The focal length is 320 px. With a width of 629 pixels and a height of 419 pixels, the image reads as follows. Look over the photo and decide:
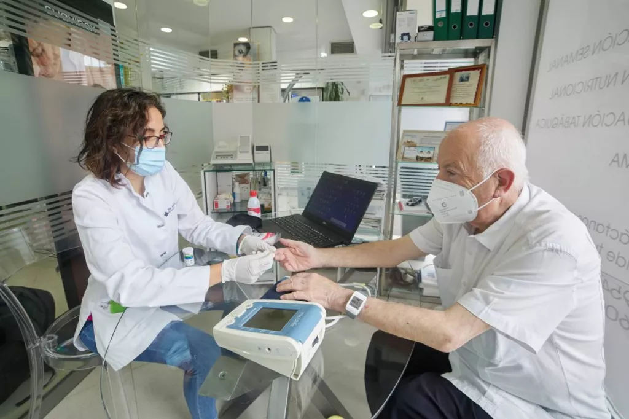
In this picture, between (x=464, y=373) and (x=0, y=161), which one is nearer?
(x=464, y=373)

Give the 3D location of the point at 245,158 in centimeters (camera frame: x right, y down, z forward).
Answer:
(-54, -40, 250)

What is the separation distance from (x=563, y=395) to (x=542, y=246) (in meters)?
0.45

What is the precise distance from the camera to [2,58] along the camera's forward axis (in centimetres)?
121

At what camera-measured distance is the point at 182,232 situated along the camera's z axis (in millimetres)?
1633

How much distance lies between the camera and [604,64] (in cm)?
118

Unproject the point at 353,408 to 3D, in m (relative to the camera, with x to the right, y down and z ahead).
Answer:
(0.11, 0.56, 0.89)

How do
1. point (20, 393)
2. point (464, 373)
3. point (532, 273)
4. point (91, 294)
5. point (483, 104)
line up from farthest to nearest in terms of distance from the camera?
1. point (483, 104)
2. point (20, 393)
3. point (91, 294)
4. point (464, 373)
5. point (532, 273)

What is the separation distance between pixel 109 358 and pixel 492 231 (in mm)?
1313

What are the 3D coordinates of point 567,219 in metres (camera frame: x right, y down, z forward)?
(0.68, 0.03, 0.86)

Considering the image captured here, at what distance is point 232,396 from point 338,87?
2309 mm

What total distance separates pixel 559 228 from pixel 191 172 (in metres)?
2.44

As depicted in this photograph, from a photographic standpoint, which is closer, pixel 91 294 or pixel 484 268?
pixel 484 268

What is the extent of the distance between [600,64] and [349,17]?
2.33 metres

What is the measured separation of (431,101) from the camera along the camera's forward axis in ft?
6.91

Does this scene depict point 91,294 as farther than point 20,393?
No

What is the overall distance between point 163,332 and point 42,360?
0.65 meters

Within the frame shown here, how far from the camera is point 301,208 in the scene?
275 centimetres

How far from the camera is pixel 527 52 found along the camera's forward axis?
1937 mm

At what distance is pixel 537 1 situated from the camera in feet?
6.11

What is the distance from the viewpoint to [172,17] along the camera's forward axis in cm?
237

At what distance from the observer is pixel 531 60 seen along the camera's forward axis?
1.94m

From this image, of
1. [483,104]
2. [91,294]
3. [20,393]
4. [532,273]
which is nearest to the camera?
[532,273]
